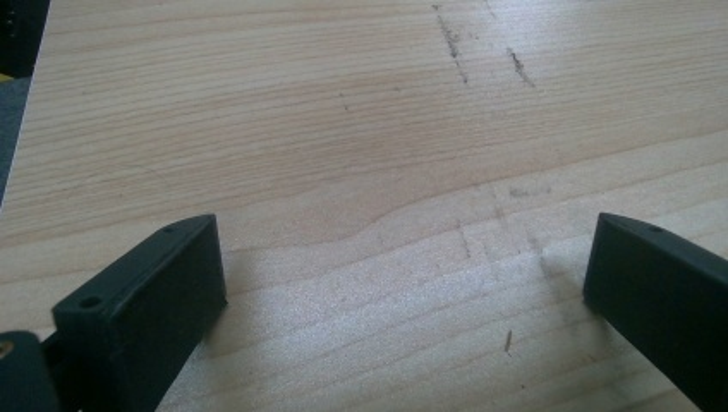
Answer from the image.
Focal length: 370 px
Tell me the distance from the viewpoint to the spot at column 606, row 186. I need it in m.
0.11 metres.

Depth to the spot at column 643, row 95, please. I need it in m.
I'd say 0.13 metres.

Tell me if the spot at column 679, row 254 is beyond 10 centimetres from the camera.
No.

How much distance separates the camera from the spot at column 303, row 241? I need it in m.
It's roughly 0.10 metres from the lens.

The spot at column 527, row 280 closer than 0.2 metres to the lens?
Yes.

